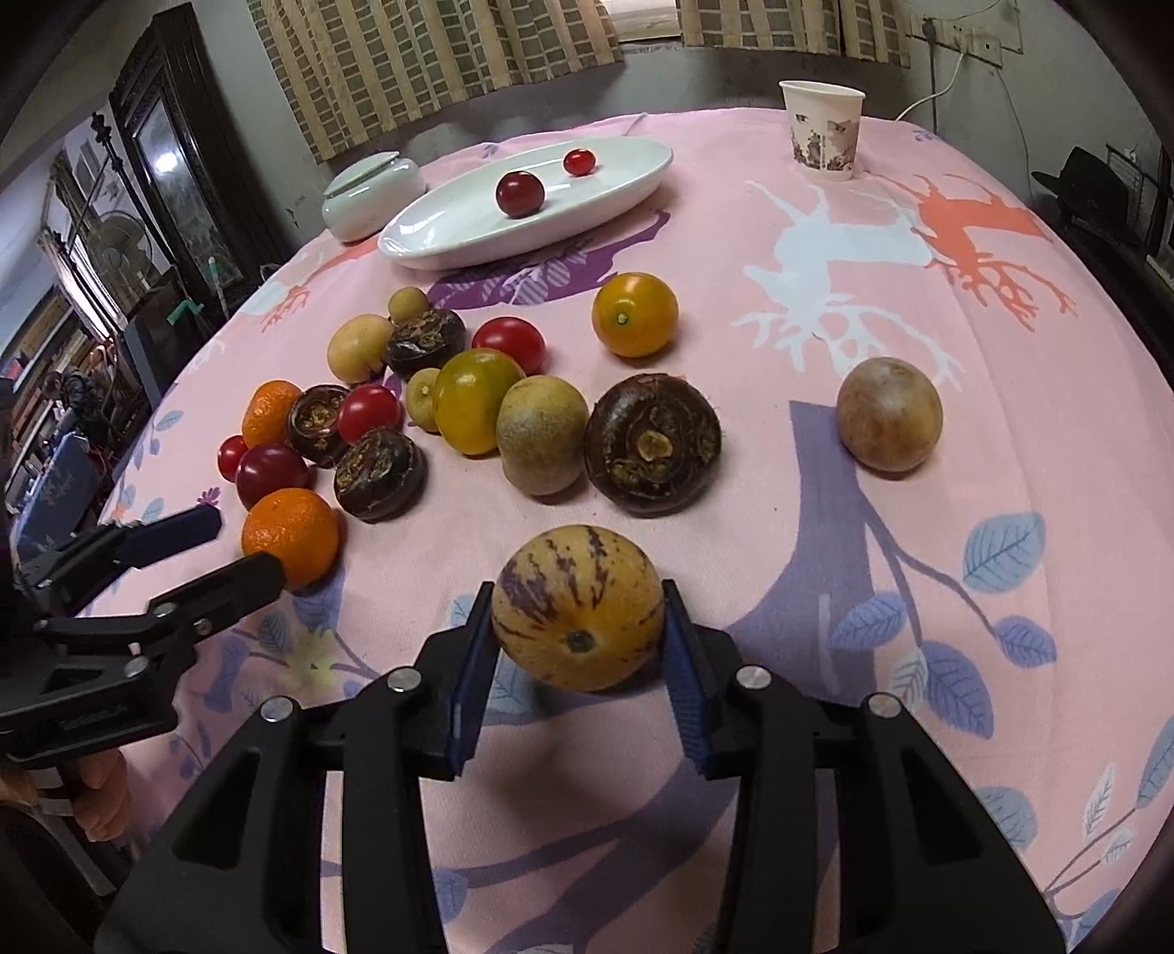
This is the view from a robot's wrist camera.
### Sweeping across the image from its left edge, which of the striped melon-like fruit at column 577, row 597 or the brownish round fruit at column 886, row 405 would the gripper draw level with first?
the striped melon-like fruit

### Using a camera frame where z increases straight out from the lens, is the z value of the striped melon-like fruit at column 577, row 597 larger than that of the tan fruit at column 544, row 415?
no

### To pan the camera from the tan fruit at column 544, row 415 toward the brownish round fruit at column 886, row 405, which way should it not turn, right or left?
left

